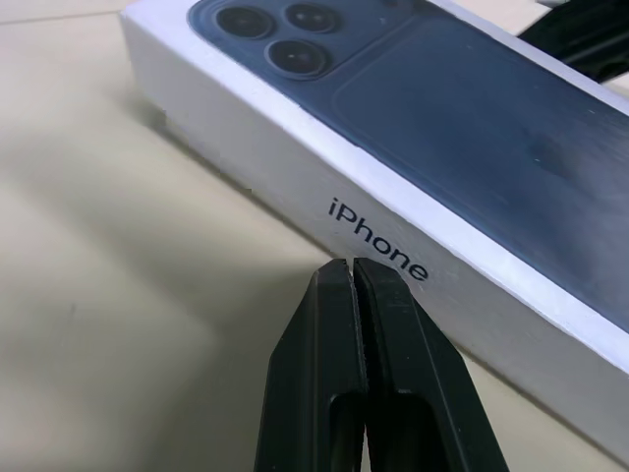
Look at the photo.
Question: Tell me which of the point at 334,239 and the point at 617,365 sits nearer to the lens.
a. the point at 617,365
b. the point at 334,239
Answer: a.

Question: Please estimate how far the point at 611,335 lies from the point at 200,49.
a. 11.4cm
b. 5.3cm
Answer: a.

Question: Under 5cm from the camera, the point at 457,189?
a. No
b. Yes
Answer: a.

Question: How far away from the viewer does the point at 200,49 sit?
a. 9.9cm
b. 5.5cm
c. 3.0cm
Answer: a.

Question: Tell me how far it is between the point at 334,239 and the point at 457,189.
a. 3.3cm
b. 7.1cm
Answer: a.

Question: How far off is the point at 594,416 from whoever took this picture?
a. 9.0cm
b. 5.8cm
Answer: a.

